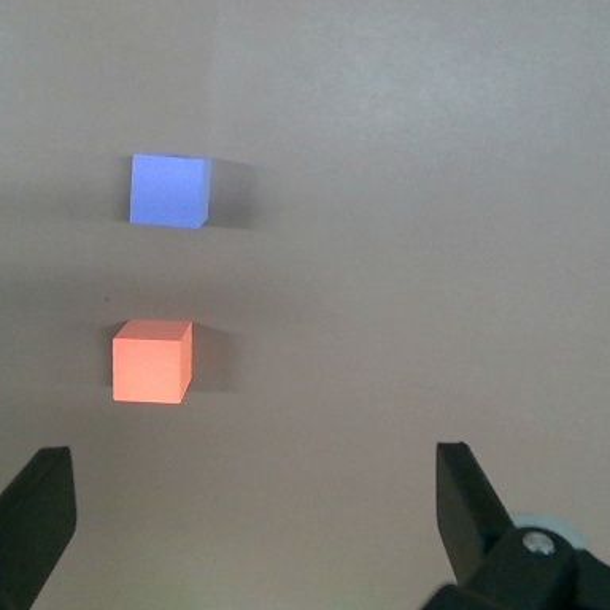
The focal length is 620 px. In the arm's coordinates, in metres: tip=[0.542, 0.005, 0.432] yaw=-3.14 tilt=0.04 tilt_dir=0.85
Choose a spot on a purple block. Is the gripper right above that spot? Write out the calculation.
Purple block: at (170, 188)
Spot straight below the gripper: (293, 226)
Error right in the image ≈ -0.104 m
Error up in the image ≈ 0.042 m
Image right, in the arm's axes = (cos(yaw), sin(yaw)) = (cos(-3.14), sin(-3.14)) = (-1.000, -0.002)
Image up, in the arm's axes = (-sin(yaw), cos(yaw)) = (0.002, -1.000)
Move = error right × image right + error up × image up = -0.104 × (-1.000, -0.002) + 0.042 × (0.002, -1.000) = (0.104, -0.042) m
New position = tip + move = (0.542, 0.005) + (0.104, -0.042) = (0.646, -0.037) m
Distance to move = √(0.104² + (-0.042)²) = 0.112 m
Lined up (within 0.02 m)? 0.112 ≥ 0.02, so no
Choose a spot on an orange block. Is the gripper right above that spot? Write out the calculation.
Orange block: at (154, 361)
Spot straight below the gripper: (293, 226)
Error right in the image ≈ -0.126 m
Error up in the image ≈ -0.116 m
Image right, in the arm's axes = (cos(yaw), sin(yaw)) = (cos(-3.14), sin(-3.14)) = (-1.000, -0.002)
Image up, in the arm's axes = (-sin(yaw), cos(yaw)) = (0.002, -1.000)
Move = error right × image right + error up × image up = -0.126 × (-1.000, -0.002) + (-0.116) × (0.002, -1.000) = (0.126, 0.116) m
New position = tip + move = (0.542, 0.005) + (0.126, 0.116) = (0.668, 0.121) m
Distance to move = √(0.126² + 0.116²) = 0.171 m
Lined up (within 0.02 m)? 0.171 ≥ 0.02, so no
